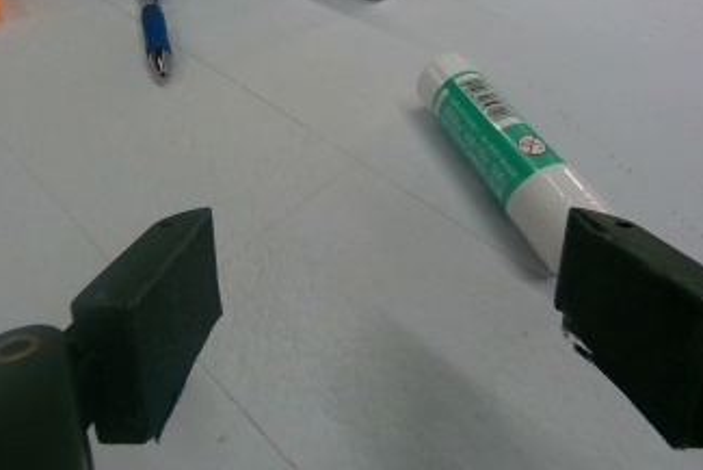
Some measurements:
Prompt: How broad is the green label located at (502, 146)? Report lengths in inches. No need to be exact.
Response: 1 inch

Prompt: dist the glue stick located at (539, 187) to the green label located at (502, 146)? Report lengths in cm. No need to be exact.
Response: 2 centimeters

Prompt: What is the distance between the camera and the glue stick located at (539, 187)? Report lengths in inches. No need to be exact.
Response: 6 inches

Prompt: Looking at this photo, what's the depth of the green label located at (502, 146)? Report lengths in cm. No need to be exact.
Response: 16 centimeters

